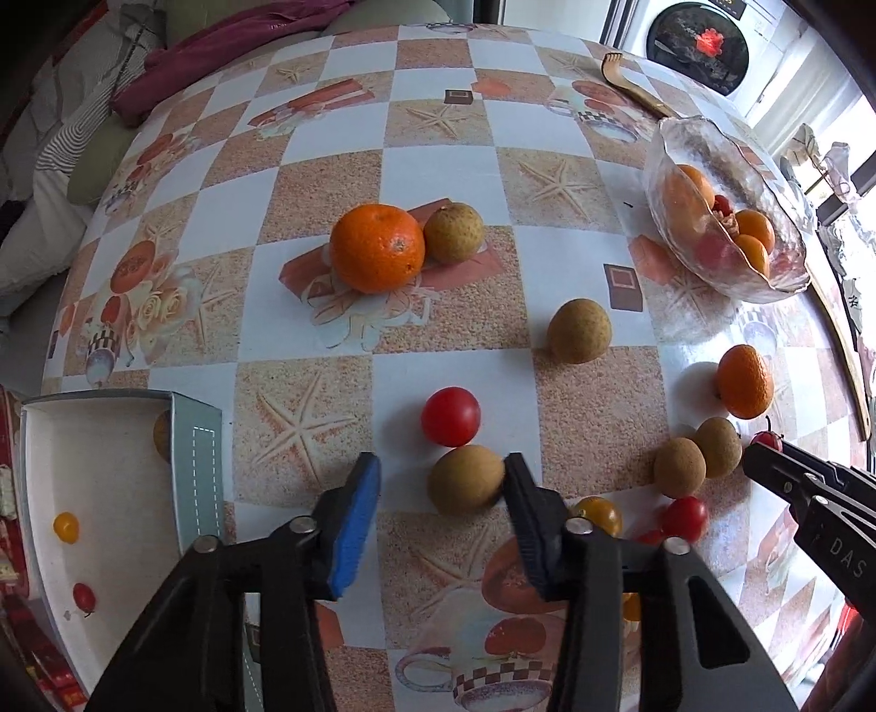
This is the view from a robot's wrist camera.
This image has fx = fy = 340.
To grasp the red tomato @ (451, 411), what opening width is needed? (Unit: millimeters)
about 20 mm
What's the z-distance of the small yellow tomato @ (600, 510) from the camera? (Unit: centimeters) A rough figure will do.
about 11 cm
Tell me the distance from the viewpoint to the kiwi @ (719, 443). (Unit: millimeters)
about 106 mm
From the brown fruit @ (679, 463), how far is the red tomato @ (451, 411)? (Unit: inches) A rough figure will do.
about 4 in
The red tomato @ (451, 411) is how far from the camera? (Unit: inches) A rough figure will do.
about 4 in
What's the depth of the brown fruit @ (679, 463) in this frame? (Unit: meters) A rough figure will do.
about 0.11 m
